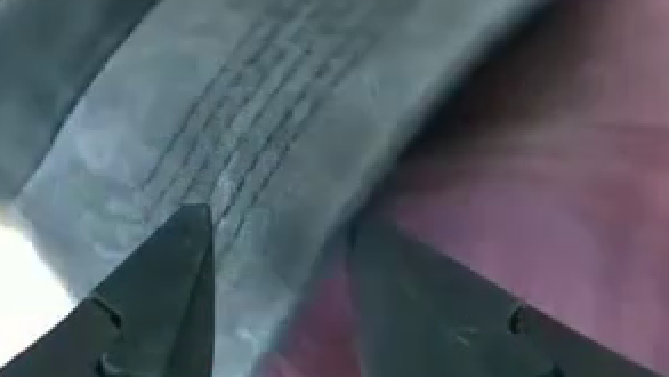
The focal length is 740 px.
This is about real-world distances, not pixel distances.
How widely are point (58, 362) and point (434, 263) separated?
1.78 inches

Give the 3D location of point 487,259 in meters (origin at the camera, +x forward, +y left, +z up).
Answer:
(0.142, -0.027, -0.012)

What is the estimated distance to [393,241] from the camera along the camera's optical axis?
9.6cm

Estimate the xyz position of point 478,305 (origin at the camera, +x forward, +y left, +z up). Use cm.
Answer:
(8.0, -1.4, -1.2)

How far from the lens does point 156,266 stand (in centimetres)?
8.4

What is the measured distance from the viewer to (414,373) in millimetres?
84

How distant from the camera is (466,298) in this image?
82 mm

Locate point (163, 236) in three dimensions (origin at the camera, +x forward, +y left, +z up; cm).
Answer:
(9.3, 2.2, -0.6)

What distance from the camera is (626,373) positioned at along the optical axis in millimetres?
69

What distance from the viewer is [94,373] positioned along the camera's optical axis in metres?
0.061

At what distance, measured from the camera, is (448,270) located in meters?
0.089

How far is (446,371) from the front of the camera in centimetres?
7.6

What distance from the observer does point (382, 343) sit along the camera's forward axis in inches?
3.69
